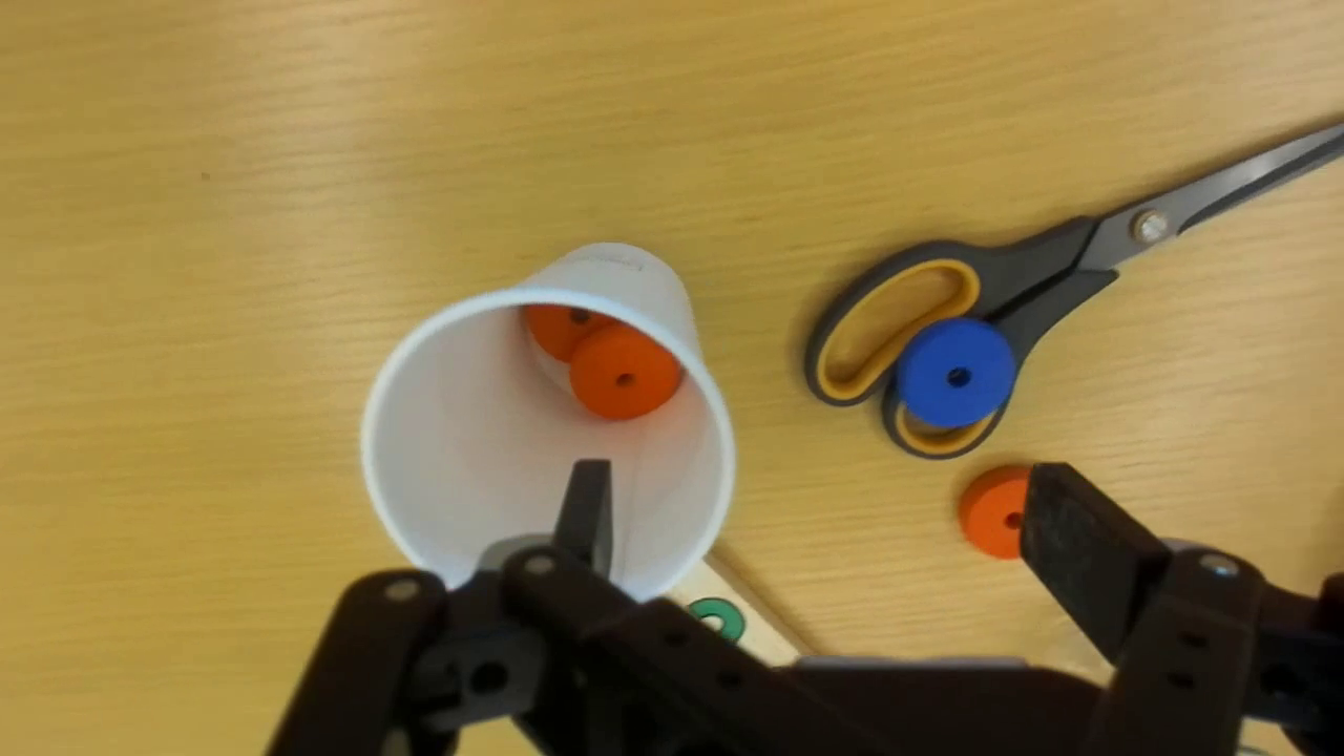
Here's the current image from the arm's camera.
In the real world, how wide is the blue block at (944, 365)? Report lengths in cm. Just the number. 3.8
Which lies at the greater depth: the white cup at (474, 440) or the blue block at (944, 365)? blue block
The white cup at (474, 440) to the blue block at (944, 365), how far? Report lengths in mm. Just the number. 150
